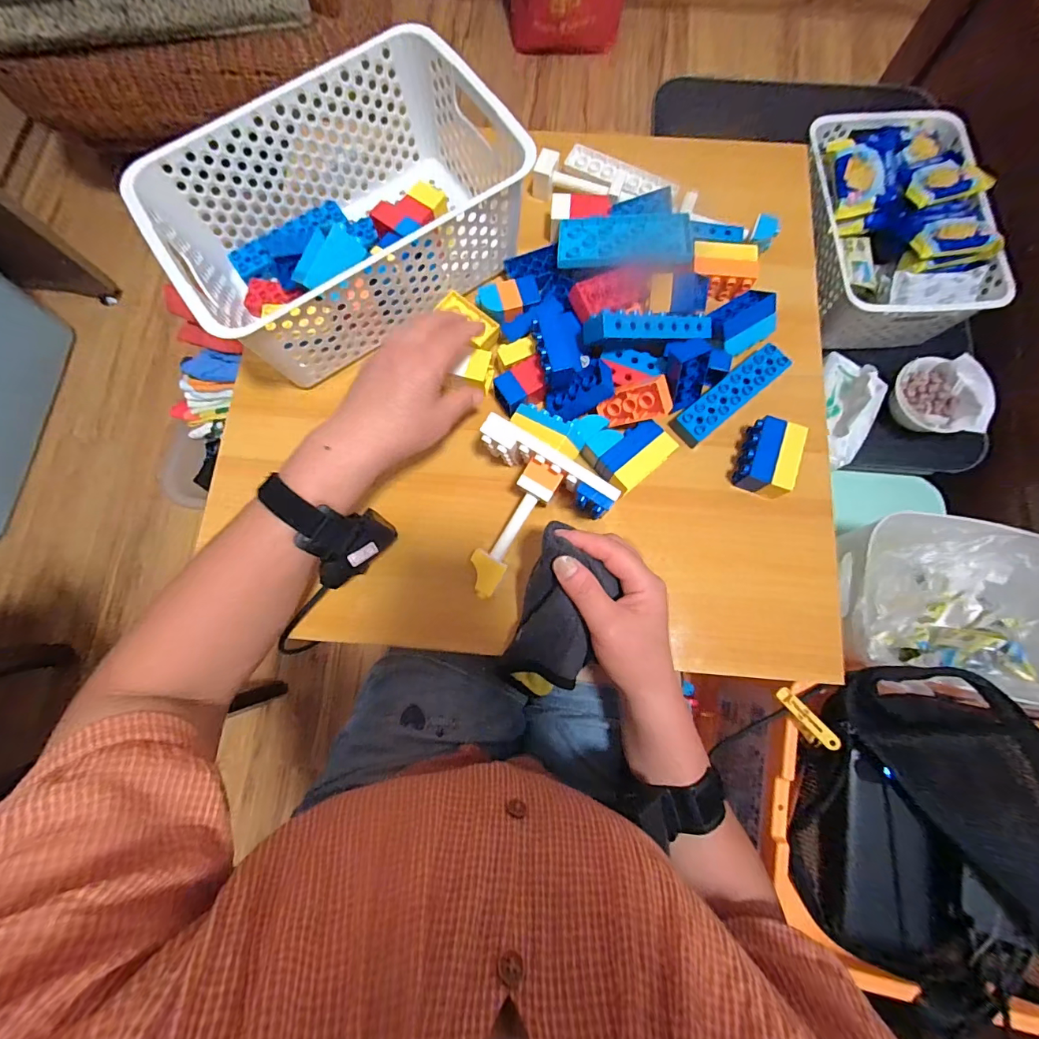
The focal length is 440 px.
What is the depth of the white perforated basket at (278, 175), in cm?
42.3
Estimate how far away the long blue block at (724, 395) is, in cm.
43.1
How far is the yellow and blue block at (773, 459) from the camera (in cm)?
41.0
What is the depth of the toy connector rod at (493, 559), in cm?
38.9
